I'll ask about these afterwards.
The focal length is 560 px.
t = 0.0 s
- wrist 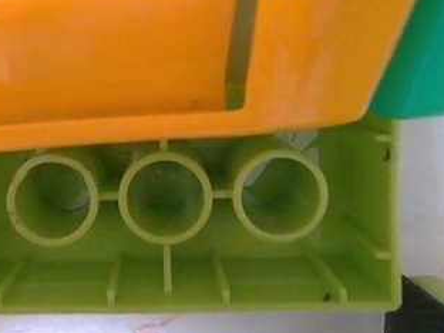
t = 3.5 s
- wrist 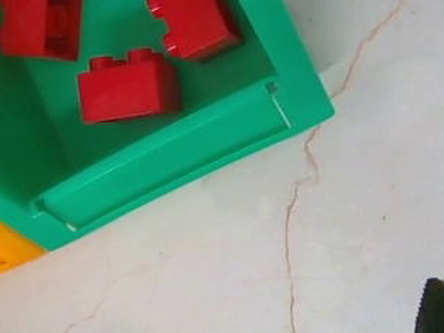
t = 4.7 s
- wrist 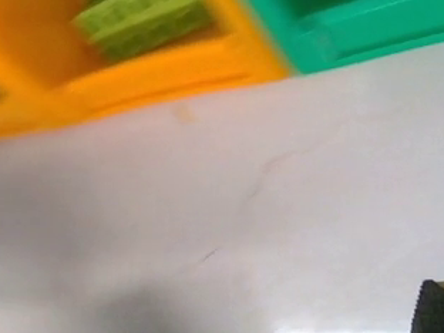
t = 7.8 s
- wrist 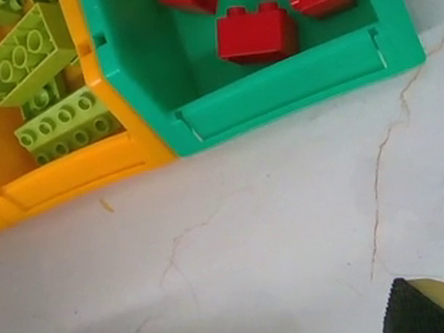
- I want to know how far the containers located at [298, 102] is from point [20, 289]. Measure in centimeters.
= 23.2
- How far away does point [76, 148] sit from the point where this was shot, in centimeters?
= 32.8
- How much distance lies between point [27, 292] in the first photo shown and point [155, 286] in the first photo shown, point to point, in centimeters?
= 2.0
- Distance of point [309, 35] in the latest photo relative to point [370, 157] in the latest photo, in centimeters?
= 6.6
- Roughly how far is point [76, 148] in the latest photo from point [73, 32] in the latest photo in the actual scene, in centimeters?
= 9.7
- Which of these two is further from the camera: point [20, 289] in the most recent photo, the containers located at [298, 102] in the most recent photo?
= point [20, 289] in the most recent photo
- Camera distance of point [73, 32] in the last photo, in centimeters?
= 24.8
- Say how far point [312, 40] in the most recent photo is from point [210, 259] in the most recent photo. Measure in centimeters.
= 12.8
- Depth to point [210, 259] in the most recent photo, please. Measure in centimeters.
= 31.4
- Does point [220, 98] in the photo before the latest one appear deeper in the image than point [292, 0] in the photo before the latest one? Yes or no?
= yes
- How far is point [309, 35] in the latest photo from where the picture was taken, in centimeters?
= 28.0
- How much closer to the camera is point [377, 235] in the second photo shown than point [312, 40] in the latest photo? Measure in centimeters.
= 5.6
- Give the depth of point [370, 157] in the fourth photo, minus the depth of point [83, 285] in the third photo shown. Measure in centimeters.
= -6.3
